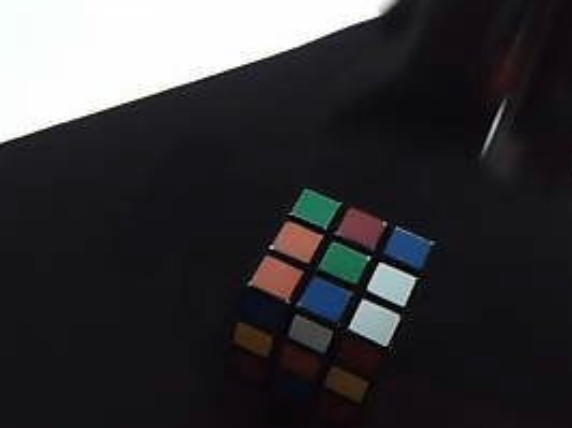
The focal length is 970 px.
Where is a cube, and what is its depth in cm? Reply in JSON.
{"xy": [336, 278], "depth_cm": 35.6}
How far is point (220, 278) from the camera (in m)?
0.420
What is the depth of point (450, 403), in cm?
39.7
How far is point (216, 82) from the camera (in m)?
0.498
